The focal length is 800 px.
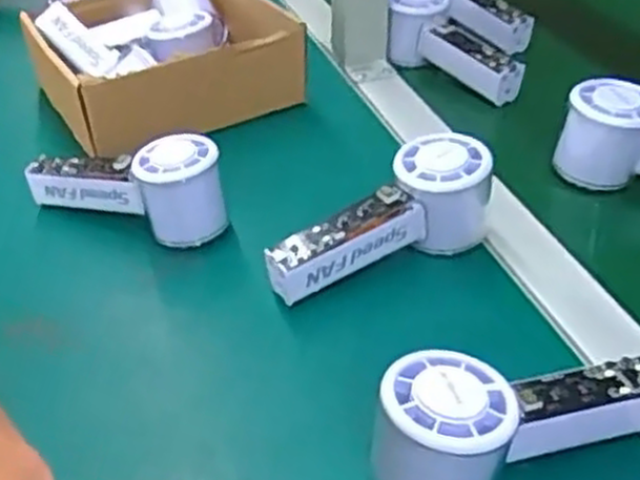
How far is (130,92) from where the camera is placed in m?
0.616

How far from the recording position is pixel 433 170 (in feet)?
1.644

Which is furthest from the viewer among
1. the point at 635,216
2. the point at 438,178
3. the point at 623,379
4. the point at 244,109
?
the point at 244,109

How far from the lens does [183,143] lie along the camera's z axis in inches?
20.88

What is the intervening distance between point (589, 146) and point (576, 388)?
244mm

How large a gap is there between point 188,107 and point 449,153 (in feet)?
0.824

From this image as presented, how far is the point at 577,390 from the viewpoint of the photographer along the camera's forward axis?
0.392 m

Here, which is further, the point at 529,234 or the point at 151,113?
the point at 151,113

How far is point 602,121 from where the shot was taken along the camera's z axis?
57.0 cm

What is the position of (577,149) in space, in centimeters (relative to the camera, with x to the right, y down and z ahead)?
(17.7, -6.3, 59.4)

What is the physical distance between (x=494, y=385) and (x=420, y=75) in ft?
1.458

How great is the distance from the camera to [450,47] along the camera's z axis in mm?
731

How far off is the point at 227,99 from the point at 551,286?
30.3 cm

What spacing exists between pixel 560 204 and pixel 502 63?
135 millimetres

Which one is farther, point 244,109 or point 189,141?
point 244,109

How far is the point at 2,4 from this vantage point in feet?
3.032

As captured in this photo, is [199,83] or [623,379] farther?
[199,83]

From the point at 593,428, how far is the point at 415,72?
17.23 inches

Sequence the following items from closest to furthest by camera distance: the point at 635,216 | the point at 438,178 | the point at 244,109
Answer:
1. the point at 438,178
2. the point at 635,216
3. the point at 244,109

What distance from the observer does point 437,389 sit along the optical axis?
0.361m

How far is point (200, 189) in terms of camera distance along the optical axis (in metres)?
0.517

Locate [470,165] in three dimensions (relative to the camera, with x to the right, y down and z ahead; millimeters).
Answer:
(88, -45, 498)

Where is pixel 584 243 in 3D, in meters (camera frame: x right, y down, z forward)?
(0.192, 0.002, 0.630)
